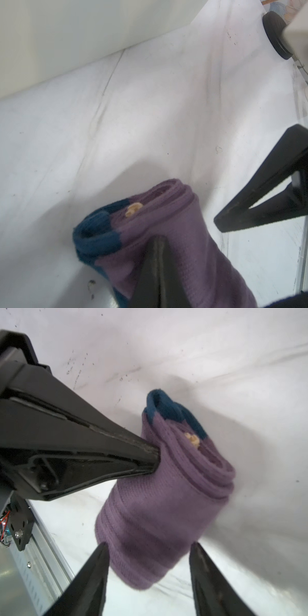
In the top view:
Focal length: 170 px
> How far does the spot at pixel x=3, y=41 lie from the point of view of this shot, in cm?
I'd estimate 7.4 cm.
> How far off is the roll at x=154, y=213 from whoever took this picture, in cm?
Roughly 9.4 cm.
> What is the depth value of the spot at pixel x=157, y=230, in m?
About 0.093 m.
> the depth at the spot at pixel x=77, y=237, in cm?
Close to 8.3 cm.
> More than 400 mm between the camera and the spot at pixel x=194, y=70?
nope
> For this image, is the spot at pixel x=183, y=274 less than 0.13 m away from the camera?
yep
